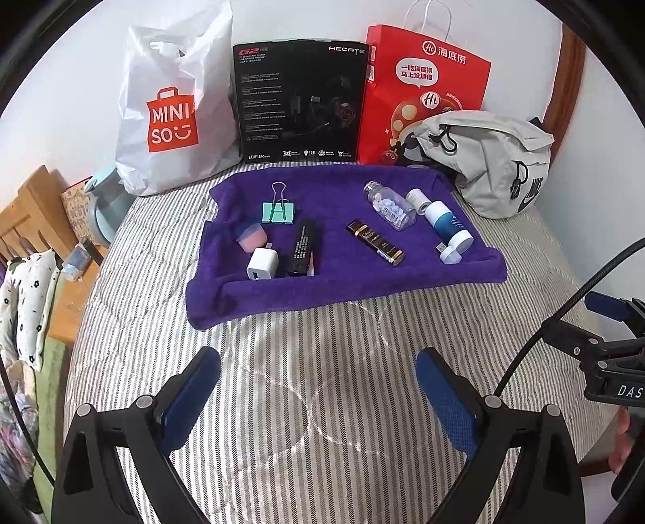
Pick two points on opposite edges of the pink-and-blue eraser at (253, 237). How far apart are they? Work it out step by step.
Real span: about 3.4 cm
Opposite edges: (241, 247), (264, 230)
Span in the image = sqrt((264 - 241)^2 + (247 - 230)^2) = 29 px
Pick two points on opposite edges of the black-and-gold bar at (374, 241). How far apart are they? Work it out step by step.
Real span: about 8.1 cm
Opposite edges: (349, 223), (401, 261)
Span in the image = sqrt((401 - 349)^2 + (261 - 223)^2) = 64 px
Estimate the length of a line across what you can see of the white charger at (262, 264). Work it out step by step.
Real span: about 3.1 cm
Opposite edges: (248, 264), (278, 264)
Span in the image = 278 - 248 = 30 px
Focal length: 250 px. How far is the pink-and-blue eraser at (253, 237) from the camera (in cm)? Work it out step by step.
Depth = focal length * real span / span in the image = 250 * 3.4 / 29 = 29.3 cm
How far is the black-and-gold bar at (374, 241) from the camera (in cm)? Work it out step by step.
Depth = focal length * real span / span in the image = 250 * 8.1 / 64 = 31.6 cm
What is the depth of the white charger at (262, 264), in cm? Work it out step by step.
Depth = focal length * real span / span in the image = 250 * 3.1 / 30 = 25.8 cm
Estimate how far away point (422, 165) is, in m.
0.414
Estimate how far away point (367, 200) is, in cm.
35.4
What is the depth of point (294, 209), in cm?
32.9
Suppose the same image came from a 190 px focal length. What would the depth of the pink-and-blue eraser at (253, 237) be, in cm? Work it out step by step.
Depth = focal length * real span / span in the image = 190 * 3.4 / 29 = 22.3 cm
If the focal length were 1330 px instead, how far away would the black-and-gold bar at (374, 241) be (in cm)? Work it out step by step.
Depth = focal length * real span / span in the image = 1330 * 8.1 / 64 = 168.3 cm
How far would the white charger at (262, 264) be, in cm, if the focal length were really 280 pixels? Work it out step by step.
Depth = focal length * real span / span in the image = 280 * 3.1 / 30 = 28.9 cm
